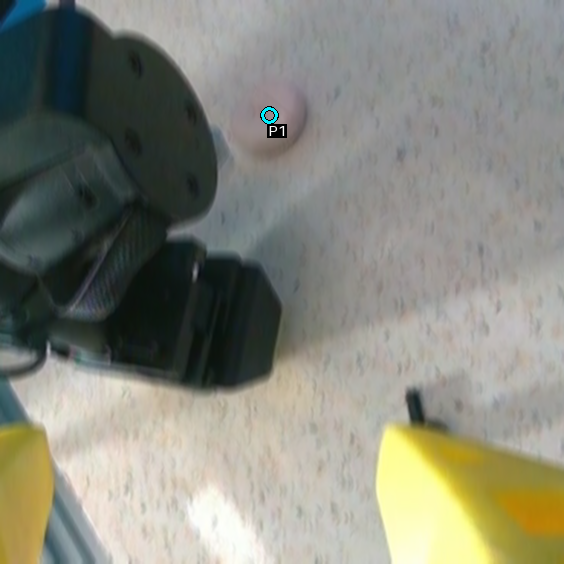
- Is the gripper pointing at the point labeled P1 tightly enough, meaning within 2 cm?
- Nope
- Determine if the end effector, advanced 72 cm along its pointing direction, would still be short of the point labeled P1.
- Nope
